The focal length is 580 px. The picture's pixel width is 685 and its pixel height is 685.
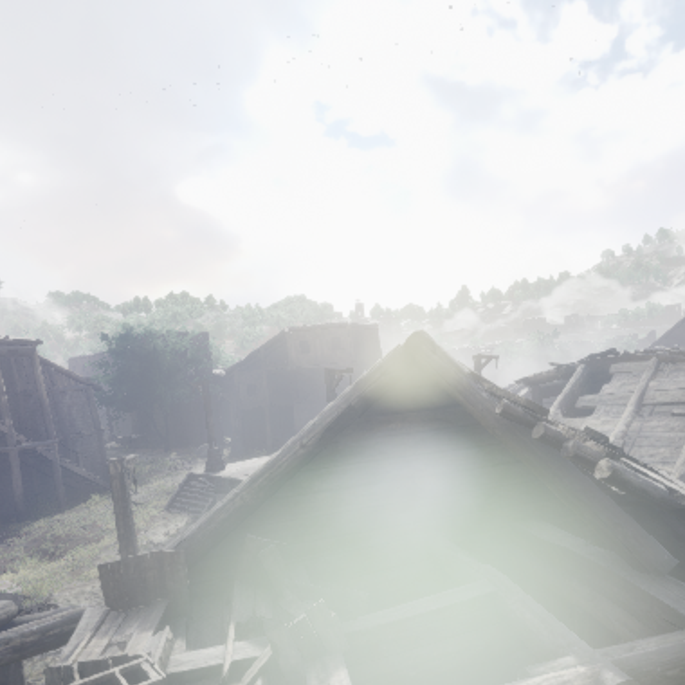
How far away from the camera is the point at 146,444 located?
5542cm

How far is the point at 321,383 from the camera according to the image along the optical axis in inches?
1759

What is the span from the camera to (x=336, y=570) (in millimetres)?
8411

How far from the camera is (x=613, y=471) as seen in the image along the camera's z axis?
522cm

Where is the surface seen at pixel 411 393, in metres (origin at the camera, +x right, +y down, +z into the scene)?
(1.12, 0.86, 9.00)

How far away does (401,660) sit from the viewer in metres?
6.00

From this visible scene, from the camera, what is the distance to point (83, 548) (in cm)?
2247

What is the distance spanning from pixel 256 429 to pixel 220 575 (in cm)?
4261

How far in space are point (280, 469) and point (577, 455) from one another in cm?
424

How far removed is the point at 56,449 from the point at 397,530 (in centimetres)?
2972

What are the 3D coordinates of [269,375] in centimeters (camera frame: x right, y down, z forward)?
(-575, 309, 4839)

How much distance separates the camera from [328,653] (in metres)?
5.48

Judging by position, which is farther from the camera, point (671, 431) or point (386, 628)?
point (671, 431)

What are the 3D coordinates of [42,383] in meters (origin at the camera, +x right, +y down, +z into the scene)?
(-16.04, 2.53, 33.47)

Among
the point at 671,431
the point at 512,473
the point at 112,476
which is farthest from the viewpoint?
the point at 671,431

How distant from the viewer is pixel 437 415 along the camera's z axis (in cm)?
904

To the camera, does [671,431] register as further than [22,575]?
No

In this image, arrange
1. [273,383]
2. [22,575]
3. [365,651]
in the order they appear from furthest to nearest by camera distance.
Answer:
1. [273,383]
2. [22,575]
3. [365,651]

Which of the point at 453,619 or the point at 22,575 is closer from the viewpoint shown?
the point at 453,619

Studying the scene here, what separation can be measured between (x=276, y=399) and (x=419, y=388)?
40.0m

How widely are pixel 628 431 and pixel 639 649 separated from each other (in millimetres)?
11352

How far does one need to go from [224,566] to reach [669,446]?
11218 mm

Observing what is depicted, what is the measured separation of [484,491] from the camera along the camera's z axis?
907cm
